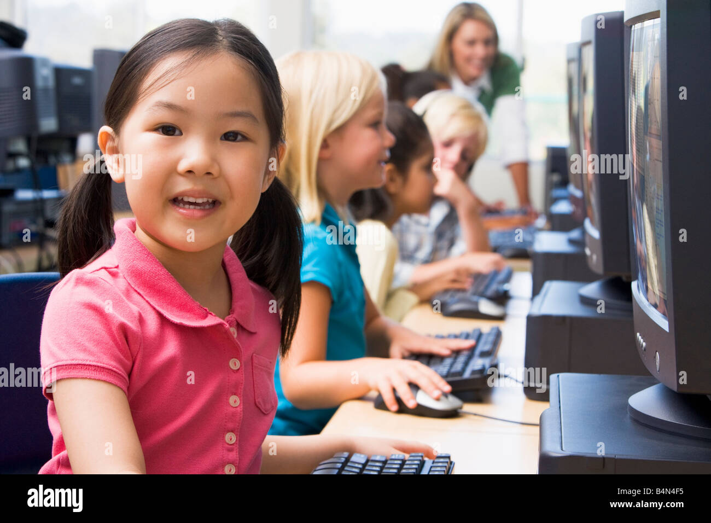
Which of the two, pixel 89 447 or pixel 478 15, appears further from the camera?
pixel 478 15

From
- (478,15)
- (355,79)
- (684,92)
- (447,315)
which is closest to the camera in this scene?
(684,92)

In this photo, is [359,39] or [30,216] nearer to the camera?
[30,216]

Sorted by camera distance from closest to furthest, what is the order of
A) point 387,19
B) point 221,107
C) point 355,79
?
point 221,107
point 355,79
point 387,19

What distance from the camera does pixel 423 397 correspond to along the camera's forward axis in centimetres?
108

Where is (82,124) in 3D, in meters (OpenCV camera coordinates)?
(-1.13, -0.57, 3.30)

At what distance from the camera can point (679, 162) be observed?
0.60 m

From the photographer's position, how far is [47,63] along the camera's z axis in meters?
2.82

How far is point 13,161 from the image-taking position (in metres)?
3.60

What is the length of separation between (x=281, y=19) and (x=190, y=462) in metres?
4.48

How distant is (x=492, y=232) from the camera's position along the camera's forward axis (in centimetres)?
292

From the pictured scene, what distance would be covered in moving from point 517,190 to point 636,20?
3.29 meters

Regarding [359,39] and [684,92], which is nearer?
[684,92]

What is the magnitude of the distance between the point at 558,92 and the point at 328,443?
14.9 feet

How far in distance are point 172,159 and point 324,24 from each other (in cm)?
471

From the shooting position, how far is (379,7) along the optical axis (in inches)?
202

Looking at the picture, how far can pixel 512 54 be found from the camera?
5059mm

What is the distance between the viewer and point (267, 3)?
4.93m

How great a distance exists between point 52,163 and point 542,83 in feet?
9.86

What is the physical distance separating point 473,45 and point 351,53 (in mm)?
1958

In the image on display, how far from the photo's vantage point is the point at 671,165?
0.61m

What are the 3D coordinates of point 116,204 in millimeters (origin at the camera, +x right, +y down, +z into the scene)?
(-260, -62, 868)

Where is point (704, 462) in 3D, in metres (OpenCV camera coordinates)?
(0.28, 0.16, 0.63)
